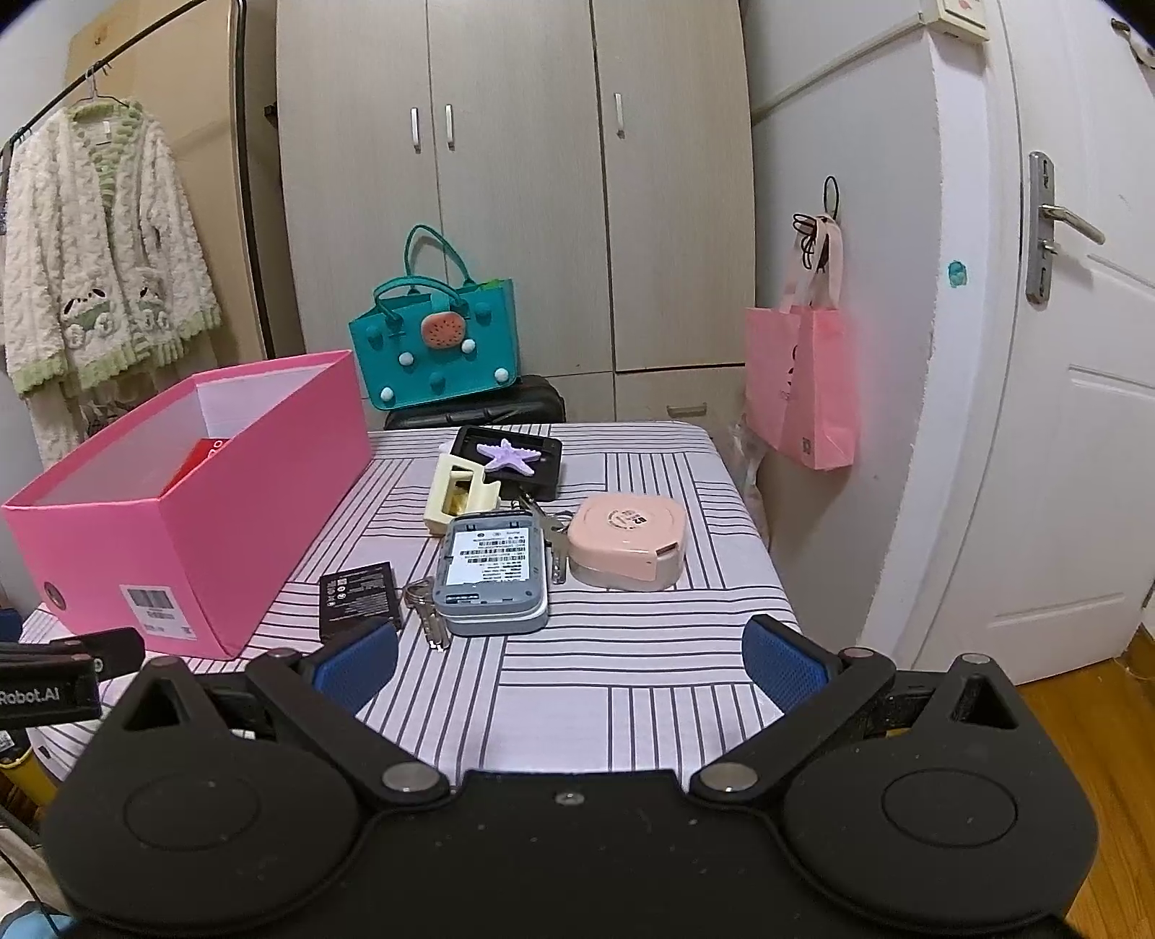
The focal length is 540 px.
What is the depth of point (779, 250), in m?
1.040
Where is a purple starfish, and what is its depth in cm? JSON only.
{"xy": [507, 454], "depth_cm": 42.1}
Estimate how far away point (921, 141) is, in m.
0.475
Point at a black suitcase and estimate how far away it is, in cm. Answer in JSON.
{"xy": [531, 399], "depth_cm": 104.5}
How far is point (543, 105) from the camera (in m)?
0.918
